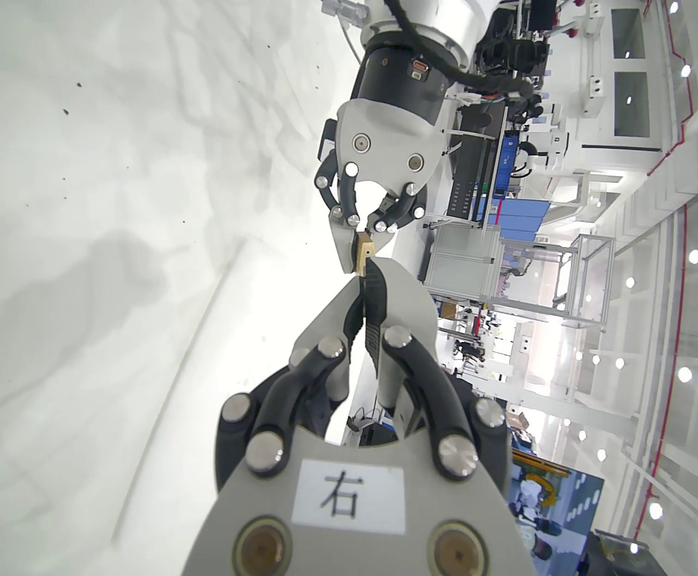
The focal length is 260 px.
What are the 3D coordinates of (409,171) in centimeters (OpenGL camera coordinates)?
(3.7, 7.2, -18.3)

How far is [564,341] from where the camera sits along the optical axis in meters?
5.31

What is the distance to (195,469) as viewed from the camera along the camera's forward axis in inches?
9.46

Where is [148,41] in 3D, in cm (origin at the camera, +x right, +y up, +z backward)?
(-14.7, 16.2, -16.2)

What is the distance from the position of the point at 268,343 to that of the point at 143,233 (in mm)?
173

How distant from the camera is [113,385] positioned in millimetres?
176

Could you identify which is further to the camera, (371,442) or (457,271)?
(457,271)

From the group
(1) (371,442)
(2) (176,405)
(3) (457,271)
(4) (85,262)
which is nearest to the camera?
(4) (85,262)

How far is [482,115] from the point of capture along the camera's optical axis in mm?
3233

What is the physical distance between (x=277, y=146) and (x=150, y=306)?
19.5cm

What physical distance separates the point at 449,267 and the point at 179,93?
9.618ft

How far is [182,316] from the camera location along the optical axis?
216 millimetres

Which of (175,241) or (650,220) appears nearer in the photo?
(175,241)

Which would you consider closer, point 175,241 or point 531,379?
point 175,241

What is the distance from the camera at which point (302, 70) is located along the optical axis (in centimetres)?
28.4

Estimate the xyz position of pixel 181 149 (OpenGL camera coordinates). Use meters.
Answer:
(-0.138, 0.097, -0.195)

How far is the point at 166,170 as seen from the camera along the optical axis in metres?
0.19

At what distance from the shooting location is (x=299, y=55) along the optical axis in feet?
0.90

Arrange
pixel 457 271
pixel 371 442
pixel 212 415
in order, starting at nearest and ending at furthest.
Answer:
pixel 212 415 → pixel 371 442 → pixel 457 271

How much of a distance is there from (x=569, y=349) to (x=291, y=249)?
6.82m

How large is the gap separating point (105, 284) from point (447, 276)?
2.95m

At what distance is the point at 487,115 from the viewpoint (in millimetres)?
3192

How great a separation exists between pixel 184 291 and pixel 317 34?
1.050 ft
